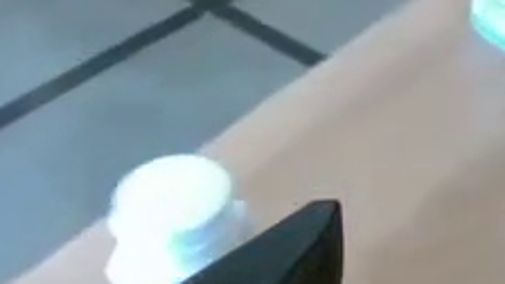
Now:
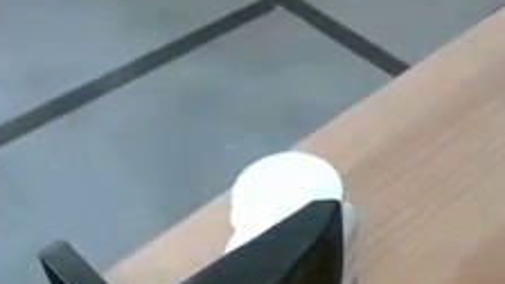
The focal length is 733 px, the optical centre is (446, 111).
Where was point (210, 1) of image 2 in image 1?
[135, 11]
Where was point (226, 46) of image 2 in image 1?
[154, 55]
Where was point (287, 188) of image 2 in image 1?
[171, 190]
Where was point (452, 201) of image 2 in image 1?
[358, 194]
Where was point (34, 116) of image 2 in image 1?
out of view
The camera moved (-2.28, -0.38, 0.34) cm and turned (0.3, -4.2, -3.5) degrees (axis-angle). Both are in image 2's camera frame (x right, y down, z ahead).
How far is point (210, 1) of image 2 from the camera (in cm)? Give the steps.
Same point in image 1: (135, 11)
Lens distortion: small
Corrected for the turn = (135, 11) rotated by (-0.3, 4.2, 3.5) degrees = (203, 1)
Disparity in x = 203 - 210 = -7 px, too small to triangulate
Depth ≈ 211.0 cm
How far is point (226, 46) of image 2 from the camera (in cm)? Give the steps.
Same point in image 1: (154, 55)
Lens distortion: small
Corrected for the turn = (154, 55) rotated by (-0.3, 4.2, 3.5) degrees = (218, 45)
Disparity in x = 218 - 226 = -8 px, too small to triangulate
Depth ≈ 196.2 cm
